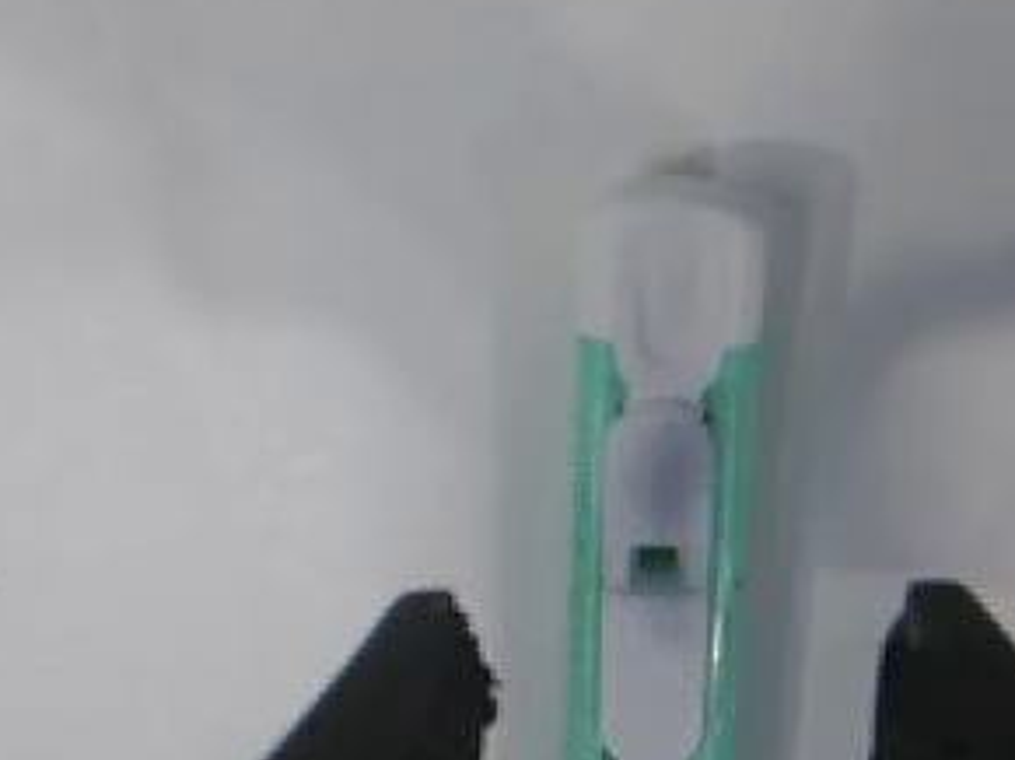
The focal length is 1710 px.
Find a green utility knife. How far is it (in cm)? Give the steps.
Pixel: (673, 257)
Edges: (571, 676), (732, 685)
Apparent size = sqrt((732 - 571)^2 + (685 - 676)^2) = 161 px
Actual size: about 1.5 cm
Distance from the camera = focal length * actual size / apparent size = 1710 * 1.5 / 161 = 15.9 cm
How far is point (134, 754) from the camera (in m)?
0.163
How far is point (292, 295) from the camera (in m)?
0.152
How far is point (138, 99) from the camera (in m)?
0.149
